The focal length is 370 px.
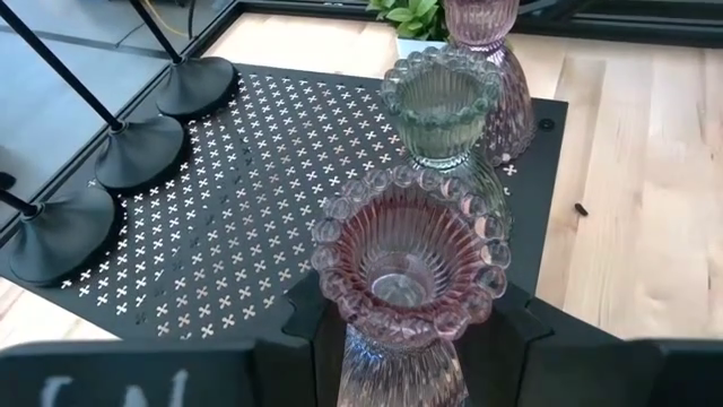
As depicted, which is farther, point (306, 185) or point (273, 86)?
point (273, 86)

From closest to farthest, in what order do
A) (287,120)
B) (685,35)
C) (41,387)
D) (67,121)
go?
(41,387) → (287,120) → (685,35) → (67,121)

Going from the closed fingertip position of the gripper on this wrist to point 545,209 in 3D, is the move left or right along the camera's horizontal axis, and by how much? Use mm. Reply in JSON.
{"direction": "right", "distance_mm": 82}

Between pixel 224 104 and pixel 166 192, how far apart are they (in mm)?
83

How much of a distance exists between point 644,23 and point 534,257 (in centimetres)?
42.4

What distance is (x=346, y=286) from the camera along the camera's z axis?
2.86 inches

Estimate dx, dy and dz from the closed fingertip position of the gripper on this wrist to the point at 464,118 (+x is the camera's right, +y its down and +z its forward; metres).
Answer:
(0.021, -0.047, 0.006)

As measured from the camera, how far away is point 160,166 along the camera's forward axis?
241mm

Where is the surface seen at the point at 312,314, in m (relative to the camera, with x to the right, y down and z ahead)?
(-0.010, 0.020, 0.067)

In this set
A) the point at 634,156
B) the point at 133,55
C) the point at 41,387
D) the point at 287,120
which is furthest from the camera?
the point at 133,55

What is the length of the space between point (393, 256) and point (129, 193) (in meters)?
0.219

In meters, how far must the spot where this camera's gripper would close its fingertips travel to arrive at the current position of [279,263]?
0.102

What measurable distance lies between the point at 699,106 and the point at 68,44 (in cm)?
351.7

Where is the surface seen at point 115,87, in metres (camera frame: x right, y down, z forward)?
(-1.518, -0.728, 2.210)

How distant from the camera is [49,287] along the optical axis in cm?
20.9

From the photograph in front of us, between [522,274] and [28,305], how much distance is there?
1.549ft

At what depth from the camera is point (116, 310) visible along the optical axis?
0.195 metres

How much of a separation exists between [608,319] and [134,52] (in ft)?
9.667

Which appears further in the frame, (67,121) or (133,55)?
(133,55)

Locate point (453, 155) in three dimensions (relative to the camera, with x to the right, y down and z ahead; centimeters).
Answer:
(3.1, -1.8, 13.0)

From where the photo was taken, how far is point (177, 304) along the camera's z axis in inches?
7.54

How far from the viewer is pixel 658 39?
41.7 centimetres

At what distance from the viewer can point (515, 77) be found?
18.1cm

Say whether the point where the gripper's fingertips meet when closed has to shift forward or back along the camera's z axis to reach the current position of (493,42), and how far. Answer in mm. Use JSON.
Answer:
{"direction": "forward", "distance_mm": 50}

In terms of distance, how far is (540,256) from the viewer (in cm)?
17.2

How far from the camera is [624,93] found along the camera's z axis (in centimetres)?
39.1

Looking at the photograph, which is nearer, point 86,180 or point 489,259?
point 489,259
